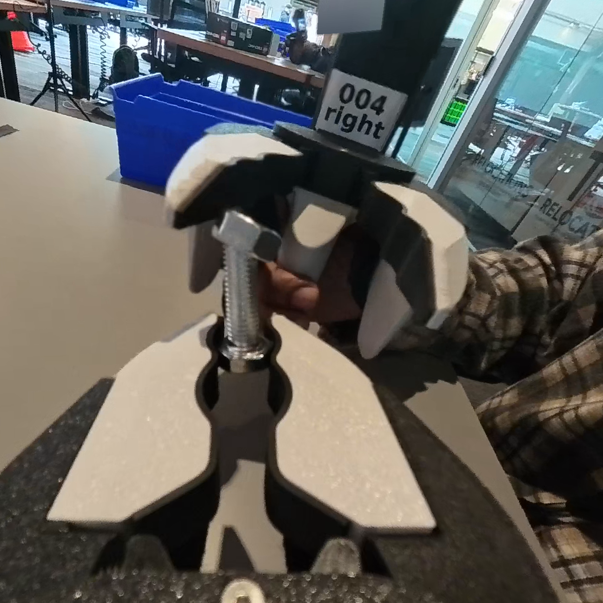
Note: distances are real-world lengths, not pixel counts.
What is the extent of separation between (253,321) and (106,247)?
307 mm

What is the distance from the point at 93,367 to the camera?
228mm

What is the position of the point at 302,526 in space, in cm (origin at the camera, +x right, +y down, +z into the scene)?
(0.0, 4.3, 6.7)

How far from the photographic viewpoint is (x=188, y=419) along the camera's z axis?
0.077 m

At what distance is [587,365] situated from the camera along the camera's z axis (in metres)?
0.312

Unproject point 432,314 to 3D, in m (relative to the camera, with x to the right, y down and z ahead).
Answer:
(0.031, 0.004, 0.099)

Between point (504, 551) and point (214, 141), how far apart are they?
0.136 metres

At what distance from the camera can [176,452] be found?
69mm

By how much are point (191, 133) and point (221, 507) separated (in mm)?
429

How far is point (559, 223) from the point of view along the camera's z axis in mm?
2904

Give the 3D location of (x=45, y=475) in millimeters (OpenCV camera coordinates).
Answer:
(-48, 32, 60)

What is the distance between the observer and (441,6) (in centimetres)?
18.0

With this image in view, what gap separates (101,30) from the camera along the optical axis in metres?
4.228

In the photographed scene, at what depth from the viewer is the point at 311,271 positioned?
20.0 cm

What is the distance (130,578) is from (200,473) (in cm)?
2.2

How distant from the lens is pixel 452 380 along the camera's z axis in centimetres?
35.8
